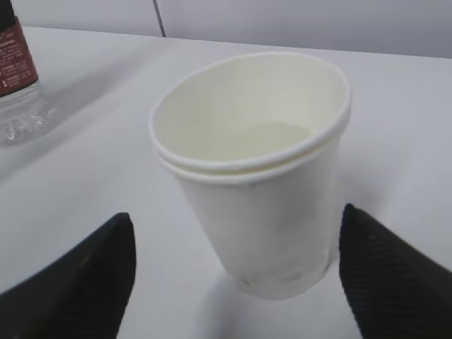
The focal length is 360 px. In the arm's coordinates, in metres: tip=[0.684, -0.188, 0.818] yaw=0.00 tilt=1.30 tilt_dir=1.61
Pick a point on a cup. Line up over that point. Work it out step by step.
Cup: pixel (253, 176)
Spot straight below the gripper: (256, 318)
Gap right in the picture ≈ 0.008 m
Gap up in the picture ≈ 0.012 m
Picture right, in the arm's axes = (cos(yaw), sin(yaw)) = (cos(0.00), sin(0.00)) = (1.000, 0.000)
Picture up, in the arm's axes = (-sin(yaw), cos(yaw)) = (0.000, 1.000)
Move = gap right × picture right + gap up × picture up = 0.008 × (1.000, 0.000) + 0.012 × (0.000, 1.000) = (0.008, 0.012) m
New position = tip + move = (0.684, -0.188) + (0.008, 0.012) = (0.692, -0.176) m
Distance to move = √(0.008² + 0.012²) = 0.014 m
Lined up before the move (within 0.02 m)? 0.014 < 0.02, so yes
